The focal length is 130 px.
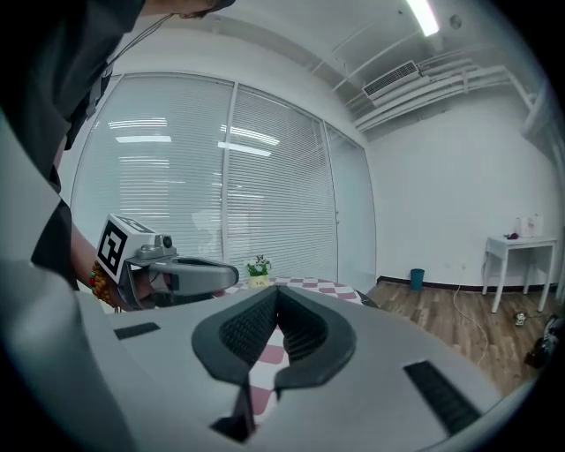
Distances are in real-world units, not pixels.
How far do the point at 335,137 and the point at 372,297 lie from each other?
2.274 m

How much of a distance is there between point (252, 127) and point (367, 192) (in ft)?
6.042

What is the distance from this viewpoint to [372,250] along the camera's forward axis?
1804mm

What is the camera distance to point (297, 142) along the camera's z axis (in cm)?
117.2

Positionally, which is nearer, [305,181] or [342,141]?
[305,181]

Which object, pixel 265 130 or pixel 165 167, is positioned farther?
pixel 265 130

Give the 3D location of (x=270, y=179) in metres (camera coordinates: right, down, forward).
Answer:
(-0.083, -0.328, 0.997)

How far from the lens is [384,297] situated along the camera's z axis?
1432 mm

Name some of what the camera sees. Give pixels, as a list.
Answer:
- white side table [522, 244]

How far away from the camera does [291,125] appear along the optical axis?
1160mm

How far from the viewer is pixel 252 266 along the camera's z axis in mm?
685

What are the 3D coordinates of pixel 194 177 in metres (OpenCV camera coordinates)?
(-0.542, -0.278, 0.727)

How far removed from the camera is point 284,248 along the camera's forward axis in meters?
1.016

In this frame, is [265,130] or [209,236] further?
[265,130]

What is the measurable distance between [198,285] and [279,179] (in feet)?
3.285

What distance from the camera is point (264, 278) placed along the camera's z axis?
2.357 feet

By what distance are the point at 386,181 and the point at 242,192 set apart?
2351 mm

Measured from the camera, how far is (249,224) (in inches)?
34.94
